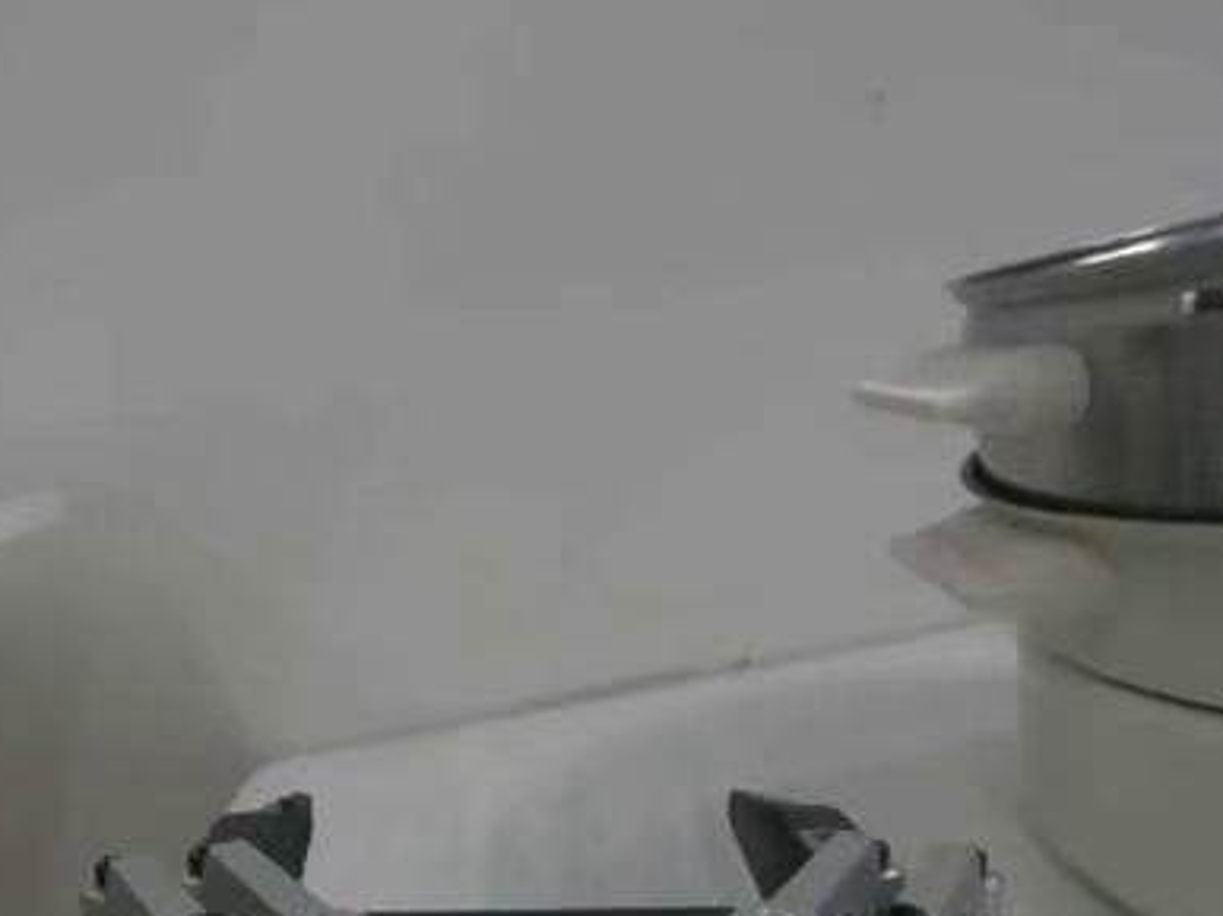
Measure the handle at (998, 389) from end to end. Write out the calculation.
True size ≈ 7.0 cm
Edges: (857, 389), (1088, 389)
Apparent size = 1088 − 857 = 231 px
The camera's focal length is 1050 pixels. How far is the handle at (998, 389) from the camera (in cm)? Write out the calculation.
Depth = focal length × true size ÷ apparent size = 1050 × 7.0 ÷ 231 = 31.8 cm
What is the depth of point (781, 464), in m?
0.653
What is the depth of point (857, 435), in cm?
64.4
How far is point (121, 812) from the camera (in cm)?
74.9
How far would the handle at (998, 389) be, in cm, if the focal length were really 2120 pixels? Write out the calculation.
Depth = focal length × true size ÷ apparent size = 2120 × 7.0 ÷ 231 = 64.2 cm
